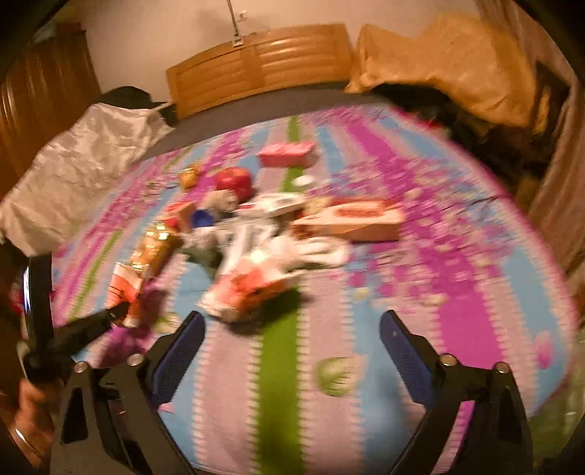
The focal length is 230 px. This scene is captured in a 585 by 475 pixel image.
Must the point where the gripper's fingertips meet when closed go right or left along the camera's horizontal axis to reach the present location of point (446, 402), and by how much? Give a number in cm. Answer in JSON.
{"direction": "right", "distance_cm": 4.8}

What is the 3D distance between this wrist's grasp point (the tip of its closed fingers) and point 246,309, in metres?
0.105

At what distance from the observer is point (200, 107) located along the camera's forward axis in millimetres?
1505

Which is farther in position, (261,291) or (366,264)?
(366,264)

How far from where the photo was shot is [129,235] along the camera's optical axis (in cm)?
43.0

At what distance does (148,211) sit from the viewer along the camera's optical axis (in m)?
0.491

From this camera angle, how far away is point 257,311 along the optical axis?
0.242 meters

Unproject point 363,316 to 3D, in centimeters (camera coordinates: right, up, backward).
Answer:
(7.2, -6.8, -21.2)

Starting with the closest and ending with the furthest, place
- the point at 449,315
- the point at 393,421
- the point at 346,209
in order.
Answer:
the point at 393,421 → the point at 449,315 → the point at 346,209

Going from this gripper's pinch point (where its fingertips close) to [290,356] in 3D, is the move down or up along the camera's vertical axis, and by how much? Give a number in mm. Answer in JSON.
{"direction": "down", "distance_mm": 65}

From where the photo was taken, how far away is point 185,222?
360 millimetres

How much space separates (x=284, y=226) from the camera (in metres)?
0.283

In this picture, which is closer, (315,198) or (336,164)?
(315,198)

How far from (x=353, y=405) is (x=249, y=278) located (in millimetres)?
161

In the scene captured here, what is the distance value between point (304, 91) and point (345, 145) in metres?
1.043

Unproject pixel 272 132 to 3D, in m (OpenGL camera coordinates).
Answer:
(-0.067, 0.408, -0.705)

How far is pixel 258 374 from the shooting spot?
7.42 inches

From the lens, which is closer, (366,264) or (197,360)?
(197,360)

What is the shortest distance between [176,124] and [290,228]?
1.801 m

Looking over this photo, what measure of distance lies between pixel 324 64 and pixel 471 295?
180.7cm

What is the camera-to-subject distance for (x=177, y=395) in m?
0.177

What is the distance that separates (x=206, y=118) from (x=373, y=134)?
1193 mm

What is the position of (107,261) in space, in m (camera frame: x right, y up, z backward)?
(-0.418, -0.026, -0.382)

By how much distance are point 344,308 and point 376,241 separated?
104 mm

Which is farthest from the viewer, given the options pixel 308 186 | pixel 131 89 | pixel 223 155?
pixel 131 89

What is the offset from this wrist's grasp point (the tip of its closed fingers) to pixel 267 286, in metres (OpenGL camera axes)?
(-0.025, 0.001, -0.081)

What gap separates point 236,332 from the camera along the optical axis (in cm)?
22.9
